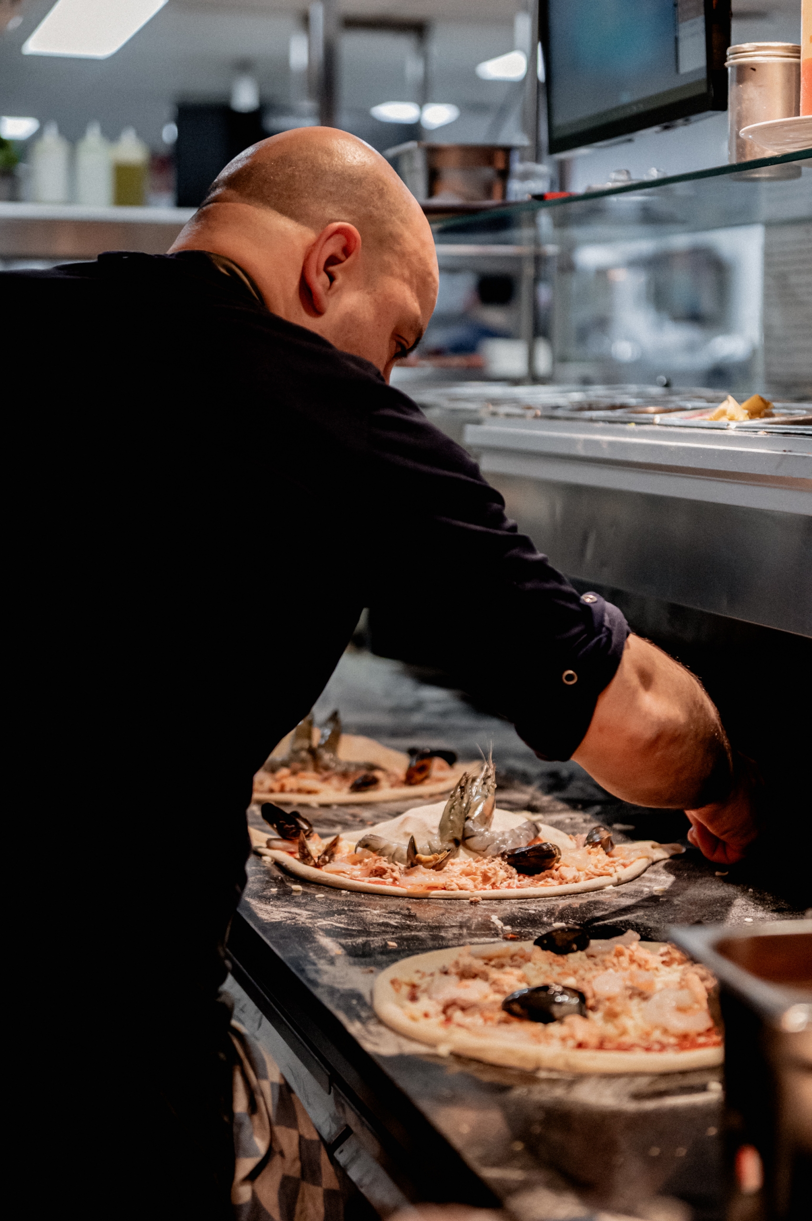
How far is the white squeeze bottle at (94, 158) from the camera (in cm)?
397.3
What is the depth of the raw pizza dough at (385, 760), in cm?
192.0
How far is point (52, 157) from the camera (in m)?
3.945
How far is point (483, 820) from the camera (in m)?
1.627
